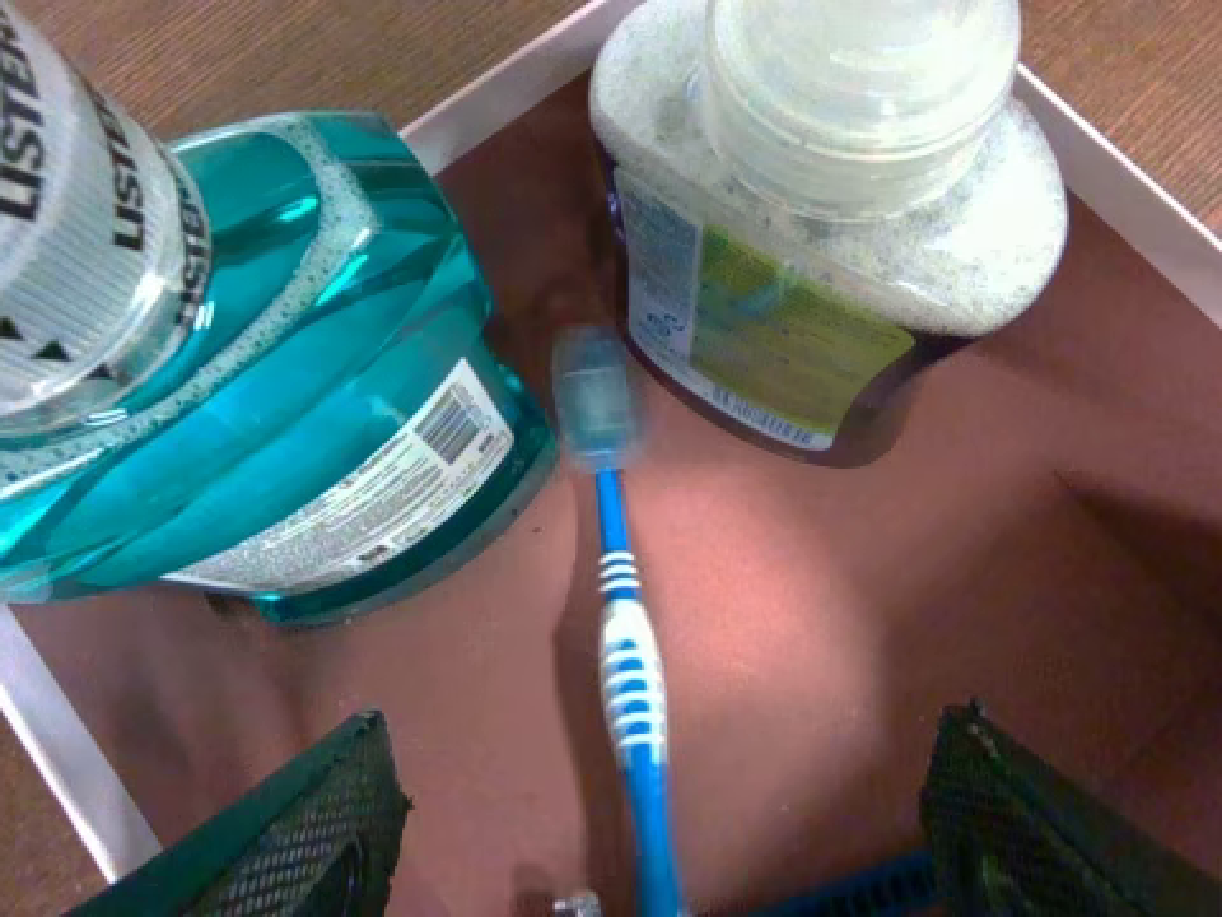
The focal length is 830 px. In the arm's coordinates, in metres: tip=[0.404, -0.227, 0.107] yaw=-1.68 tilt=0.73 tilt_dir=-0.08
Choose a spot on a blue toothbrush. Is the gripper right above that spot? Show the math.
Blue toothbrush: at (622, 612)
Spot straight below the gripper: (675, 721)
Offset right in the picture: about -0.013 m
Offset up in the picture: about 0.025 m
Picture right, in the arm's axes = (cos(yaw), sin(yaw)) = (cos(-1.68), sin(-1.68)) = (-0.109, -0.994)
Picture up, in the arm's axes = (-sin(yaw), cos(yaw)) = (0.994, -0.109)
Move = offset right * picture right + offset up * picture up = -0.013 * (-0.109, -0.994) + 0.025 * (0.994, -0.109) = (0.026, 0.010) m
Target = tip + move = (0.404, -0.227) + (0.026, 0.010) = (0.430, -0.217) m
Distance to move = sqrt(0.026^2 + 0.010^2) = 0.028 m
Lined up (within 0.02 m)? 0.028 >= 0.02, so no
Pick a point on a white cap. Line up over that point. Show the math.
White cap: at (861, 98)
Spot straight below the gripper: (675, 721)
Offset right in the picture: about 0.025 m
Offset up in the picture: about 0.078 m
Picture right, in the arm's axes = (cos(yaw), sin(yaw)) = (cos(-1.68), sin(-1.68)) = (-0.109, -0.994)
Picture up, in the arm's axes = (-sin(yaw), cos(yaw)) = (0.994, -0.109)
Move = offset right * picture right + offset up * picture up = 0.025 * (-0.109, -0.994) + 0.078 * (0.994, -0.109) = (0.075, -0.033) m
Target = tip + move = (0.404, -0.227) + (0.075, -0.033) = (0.479, -0.260) m
Distance to move = sqrt(0.075^2 + (-0.033)^2) = 0.082 m
Lined up before the move (within 0.02 m)? 0.082 >= 0.02, so no
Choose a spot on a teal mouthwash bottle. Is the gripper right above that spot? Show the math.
Teal mouthwash bottle: at (288, 383)
Spot straight below the gripper: (675, 721)
Offset right in the picture: about -0.042 m
Offset up in the picture: about 0.040 m
Picture right, in the arm's axes = (cos(yaw), sin(yaw)) = (cos(-1.68), sin(-1.68)) = (-0.109, -0.994)
Picture up, in the arm's axes = (-sin(yaw), cos(yaw)) = (0.994, -0.109)
Move = offset right * picture right + offset up * picture up = -0.042 * (-0.109, -0.994) + 0.040 * (0.994, -0.109) = (0.044, 0.037) m
Target = tip + move = (0.404, -0.227) + (0.044, 0.037) = (0.448, -0.190) m
Distance to move = sqrt(0.044^2 + 0.037^2) = 0.057 m
Lined up (within 0.02 m)? 0.057 >= 0.02, so no
